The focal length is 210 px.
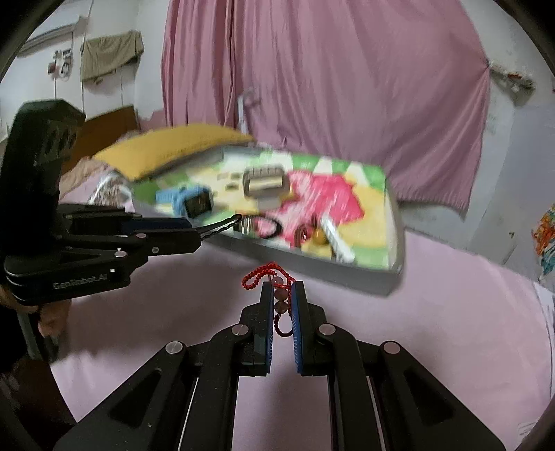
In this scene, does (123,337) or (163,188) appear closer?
(123,337)

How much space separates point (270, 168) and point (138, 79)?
2685mm

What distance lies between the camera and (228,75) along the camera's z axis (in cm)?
116.8

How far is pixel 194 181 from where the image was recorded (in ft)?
1.174

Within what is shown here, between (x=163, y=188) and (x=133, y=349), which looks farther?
(x=163, y=188)

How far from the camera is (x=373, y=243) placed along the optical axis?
0.237 metres

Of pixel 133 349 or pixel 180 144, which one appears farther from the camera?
pixel 180 144

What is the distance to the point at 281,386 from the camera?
0.120 metres

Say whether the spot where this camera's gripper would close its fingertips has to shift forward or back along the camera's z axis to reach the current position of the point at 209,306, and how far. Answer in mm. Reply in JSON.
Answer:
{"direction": "forward", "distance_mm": 40}

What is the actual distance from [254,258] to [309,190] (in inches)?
6.97

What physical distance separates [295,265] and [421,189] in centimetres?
123.7

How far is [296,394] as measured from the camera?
11.5 centimetres

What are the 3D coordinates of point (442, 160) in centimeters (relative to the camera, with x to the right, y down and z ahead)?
(92.3, -41.5, 89.1)

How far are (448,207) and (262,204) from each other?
1.340 m

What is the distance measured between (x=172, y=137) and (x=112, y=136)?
1969mm

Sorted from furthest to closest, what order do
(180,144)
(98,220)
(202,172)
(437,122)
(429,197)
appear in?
(429,197) → (437,122) → (180,144) → (202,172) → (98,220)

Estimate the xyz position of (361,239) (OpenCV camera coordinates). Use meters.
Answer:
(0.099, 0.007, 0.242)

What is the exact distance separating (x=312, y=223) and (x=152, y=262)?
0.186 metres

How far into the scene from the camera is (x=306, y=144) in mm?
1303

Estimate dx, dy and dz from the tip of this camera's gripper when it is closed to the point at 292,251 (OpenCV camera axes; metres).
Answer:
(0.010, -0.021, 0.051)

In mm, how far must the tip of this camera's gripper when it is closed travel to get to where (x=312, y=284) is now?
72

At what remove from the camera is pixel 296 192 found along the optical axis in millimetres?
334

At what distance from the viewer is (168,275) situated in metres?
0.193

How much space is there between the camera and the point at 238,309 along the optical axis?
0.556 ft

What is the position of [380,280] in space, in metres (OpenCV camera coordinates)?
(0.087, 0.041, 0.167)

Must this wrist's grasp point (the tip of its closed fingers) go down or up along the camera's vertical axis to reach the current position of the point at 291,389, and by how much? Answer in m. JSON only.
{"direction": "down", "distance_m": 0.071}

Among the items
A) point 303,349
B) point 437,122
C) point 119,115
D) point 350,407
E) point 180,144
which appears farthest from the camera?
point 119,115
